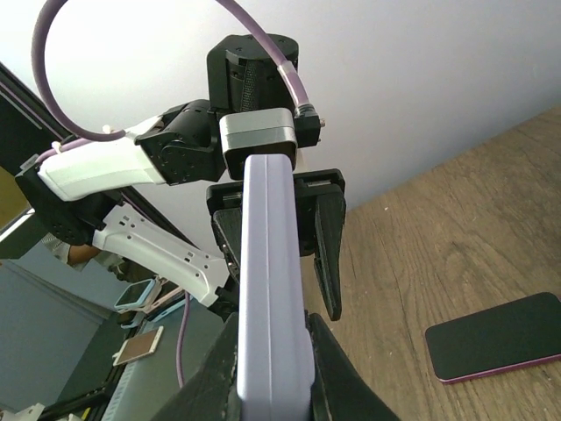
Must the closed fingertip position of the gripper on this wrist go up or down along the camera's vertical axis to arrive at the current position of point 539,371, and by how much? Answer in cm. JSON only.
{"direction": "down", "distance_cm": 12.4}

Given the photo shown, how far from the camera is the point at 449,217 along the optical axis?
21.48 inches

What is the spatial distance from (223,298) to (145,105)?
0.430 meters

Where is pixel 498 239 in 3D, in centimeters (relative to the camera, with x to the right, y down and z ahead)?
(30.1, 3.9, 46.4)

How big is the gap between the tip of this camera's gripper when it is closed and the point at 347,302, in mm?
483

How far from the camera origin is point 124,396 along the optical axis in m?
0.740

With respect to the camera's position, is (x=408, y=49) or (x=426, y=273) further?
(x=408, y=49)

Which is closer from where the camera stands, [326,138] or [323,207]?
[323,207]

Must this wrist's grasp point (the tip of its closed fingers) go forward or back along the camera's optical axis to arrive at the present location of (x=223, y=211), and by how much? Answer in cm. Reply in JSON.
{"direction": "forward", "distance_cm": 13.2}

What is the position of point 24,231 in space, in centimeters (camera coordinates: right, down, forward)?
(-65.4, 5.3, 87.2)

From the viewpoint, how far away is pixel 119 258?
5.086 feet

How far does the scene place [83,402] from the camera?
79.5cm

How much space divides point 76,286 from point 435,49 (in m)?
3.434

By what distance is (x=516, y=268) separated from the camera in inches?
16.52

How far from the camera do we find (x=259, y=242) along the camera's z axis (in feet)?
0.241

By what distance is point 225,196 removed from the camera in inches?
9.64

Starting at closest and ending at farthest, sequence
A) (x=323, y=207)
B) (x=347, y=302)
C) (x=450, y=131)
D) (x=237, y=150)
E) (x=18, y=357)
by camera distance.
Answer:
(x=237, y=150)
(x=323, y=207)
(x=347, y=302)
(x=450, y=131)
(x=18, y=357)

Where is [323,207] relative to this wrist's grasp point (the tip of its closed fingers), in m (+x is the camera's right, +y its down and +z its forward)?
(0.028, -0.036, 0.133)

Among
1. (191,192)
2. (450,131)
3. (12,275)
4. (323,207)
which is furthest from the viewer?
(12,275)

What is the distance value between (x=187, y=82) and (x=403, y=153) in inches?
18.26

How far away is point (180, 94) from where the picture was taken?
26.26 inches

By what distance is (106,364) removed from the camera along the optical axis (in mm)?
2664

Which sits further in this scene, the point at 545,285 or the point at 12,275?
the point at 12,275

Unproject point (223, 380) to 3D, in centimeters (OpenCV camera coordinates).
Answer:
(-1.0, 2.9, 5.9)

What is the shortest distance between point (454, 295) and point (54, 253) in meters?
1.326

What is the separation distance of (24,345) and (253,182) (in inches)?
142.19

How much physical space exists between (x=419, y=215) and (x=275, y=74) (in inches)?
17.06
